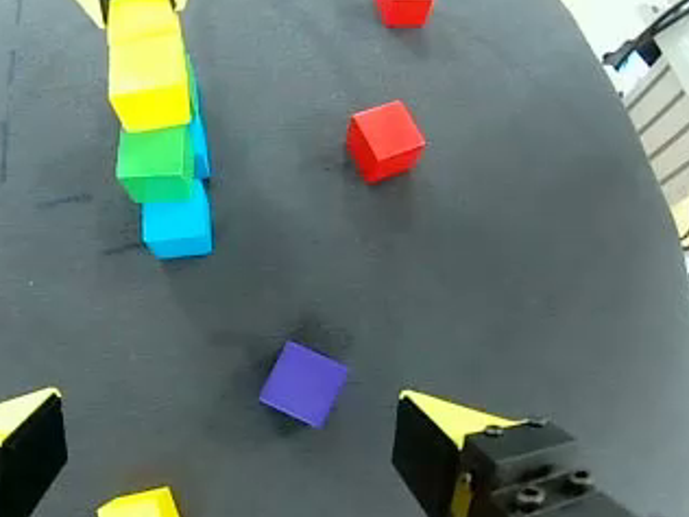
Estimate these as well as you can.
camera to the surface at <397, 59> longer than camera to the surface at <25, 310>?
Yes
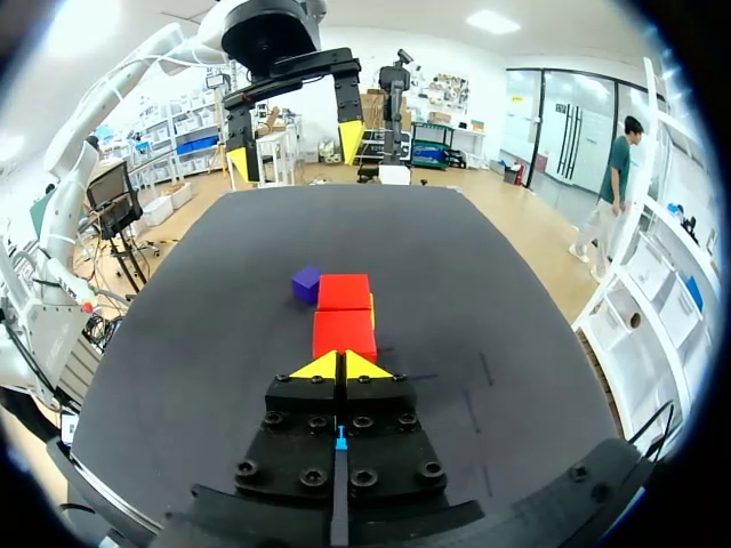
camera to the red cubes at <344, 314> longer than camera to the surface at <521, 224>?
No
